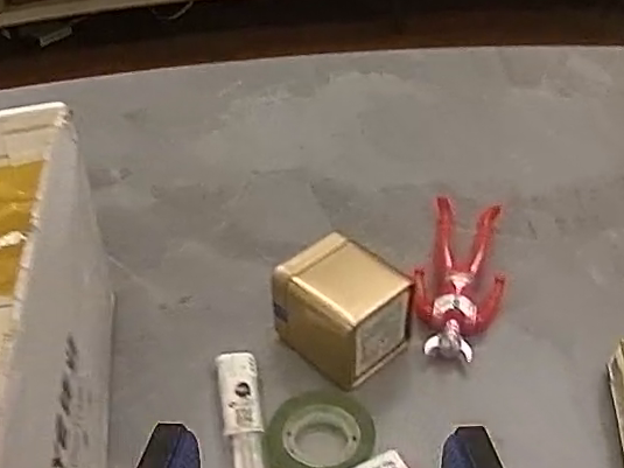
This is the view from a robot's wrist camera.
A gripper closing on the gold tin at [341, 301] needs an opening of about 70 mm.
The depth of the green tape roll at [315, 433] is 319 mm.
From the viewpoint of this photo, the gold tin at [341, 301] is 318 mm away.
